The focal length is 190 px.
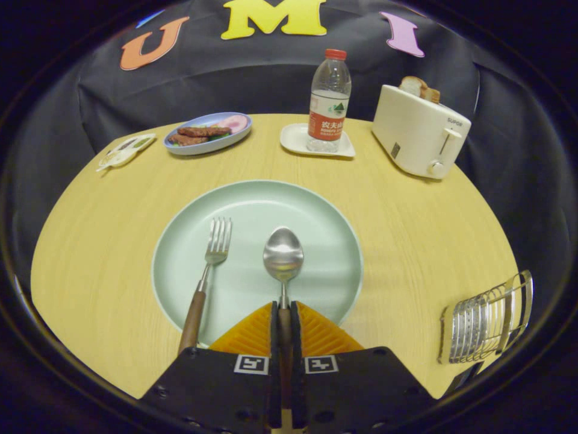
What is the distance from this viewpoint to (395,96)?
25.7 cm

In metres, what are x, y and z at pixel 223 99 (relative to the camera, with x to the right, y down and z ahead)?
(-0.221, -0.462, 0.517)

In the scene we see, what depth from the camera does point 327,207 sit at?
0.705 ft

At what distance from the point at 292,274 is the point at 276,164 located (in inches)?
8.50

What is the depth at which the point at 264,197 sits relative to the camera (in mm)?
239

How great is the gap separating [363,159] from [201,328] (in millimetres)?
385

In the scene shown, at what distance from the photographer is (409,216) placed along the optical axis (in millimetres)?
244

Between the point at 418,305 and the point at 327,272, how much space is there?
11.7cm

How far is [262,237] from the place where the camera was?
0.209 m

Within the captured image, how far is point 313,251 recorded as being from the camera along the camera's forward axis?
19.8cm

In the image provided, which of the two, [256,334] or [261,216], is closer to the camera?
[256,334]

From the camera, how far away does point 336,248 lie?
0.641 feet

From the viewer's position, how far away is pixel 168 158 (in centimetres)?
33.7

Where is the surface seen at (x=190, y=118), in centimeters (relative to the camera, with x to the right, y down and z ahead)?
(-35.9, -41.8, 55.4)

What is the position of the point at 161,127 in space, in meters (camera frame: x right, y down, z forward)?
(-0.432, -0.352, 0.480)

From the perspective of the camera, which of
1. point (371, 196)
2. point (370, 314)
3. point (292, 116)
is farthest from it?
point (292, 116)

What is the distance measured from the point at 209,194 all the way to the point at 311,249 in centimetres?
13.8

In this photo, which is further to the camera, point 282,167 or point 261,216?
point 282,167

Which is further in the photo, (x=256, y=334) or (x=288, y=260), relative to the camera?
(x=288, y=260)

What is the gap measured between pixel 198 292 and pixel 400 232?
242 millimetres

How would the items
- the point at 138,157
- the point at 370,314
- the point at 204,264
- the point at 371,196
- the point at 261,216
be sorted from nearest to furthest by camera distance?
the point at 370,314
the point at 204,264
the point at 261,216
the point at 371,196
the point at 138,157

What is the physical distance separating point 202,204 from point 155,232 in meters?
0.088

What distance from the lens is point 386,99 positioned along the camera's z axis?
0.973 ft
